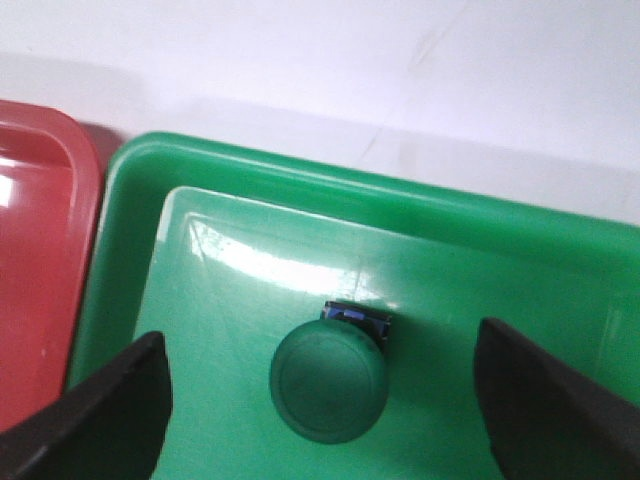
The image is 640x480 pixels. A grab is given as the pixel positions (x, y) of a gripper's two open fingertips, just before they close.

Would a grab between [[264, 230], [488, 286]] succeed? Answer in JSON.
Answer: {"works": false, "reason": "misses"}

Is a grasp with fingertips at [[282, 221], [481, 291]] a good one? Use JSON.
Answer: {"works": false, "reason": "misses"}

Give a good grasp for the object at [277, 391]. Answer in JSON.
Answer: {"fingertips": [[275, 313], [409, 420]]}

